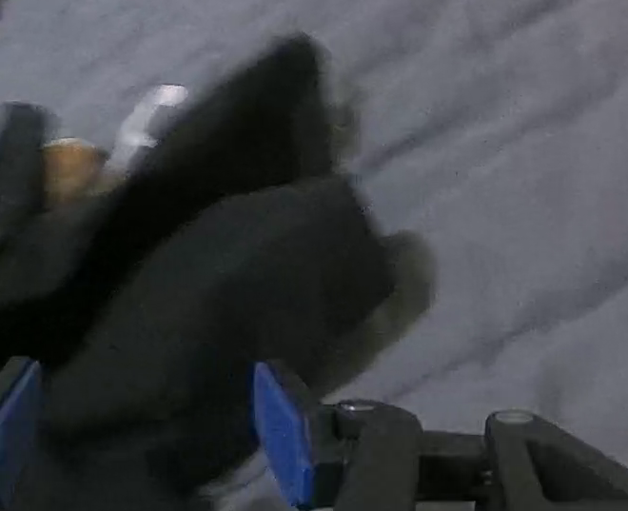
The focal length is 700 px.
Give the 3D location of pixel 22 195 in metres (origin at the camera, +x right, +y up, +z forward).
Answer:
(-0.116, 0.024, 0.266)

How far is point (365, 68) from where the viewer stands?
12.18 inches

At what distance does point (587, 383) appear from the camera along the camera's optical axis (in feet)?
0.584

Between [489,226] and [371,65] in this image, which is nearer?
[489,226]

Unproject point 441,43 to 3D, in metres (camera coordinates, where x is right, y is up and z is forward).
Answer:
(0.058, 0.090, 0.298)

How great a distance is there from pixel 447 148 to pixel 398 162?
0.064 ft

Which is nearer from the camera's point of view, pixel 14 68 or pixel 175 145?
pixel 175 145

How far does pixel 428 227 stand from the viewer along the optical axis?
23.8cm

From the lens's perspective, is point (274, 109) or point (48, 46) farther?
point (48, 46)

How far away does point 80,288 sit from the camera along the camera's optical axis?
9.11 inches

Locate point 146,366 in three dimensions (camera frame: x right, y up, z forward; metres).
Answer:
(-0.048, -0.033, 0.202)

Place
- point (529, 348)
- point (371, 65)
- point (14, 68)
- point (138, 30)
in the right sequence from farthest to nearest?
point (14, 68) > point (138, 30) > point (371, 65) > point (529, 348)

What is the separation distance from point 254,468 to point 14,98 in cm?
37.3

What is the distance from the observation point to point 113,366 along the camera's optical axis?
208 millimetres

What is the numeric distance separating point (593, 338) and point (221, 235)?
4.63 inches

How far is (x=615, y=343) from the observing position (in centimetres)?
18.1

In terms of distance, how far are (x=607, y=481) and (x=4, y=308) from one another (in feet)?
0.654

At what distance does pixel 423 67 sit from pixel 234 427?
0.171m

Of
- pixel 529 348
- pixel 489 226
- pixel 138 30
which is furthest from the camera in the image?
pixel 138 30

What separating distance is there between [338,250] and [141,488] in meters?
0.090

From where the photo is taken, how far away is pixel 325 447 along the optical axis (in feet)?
0.331

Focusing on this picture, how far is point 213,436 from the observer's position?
0.204 meters

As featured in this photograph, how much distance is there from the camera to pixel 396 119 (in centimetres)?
27.8
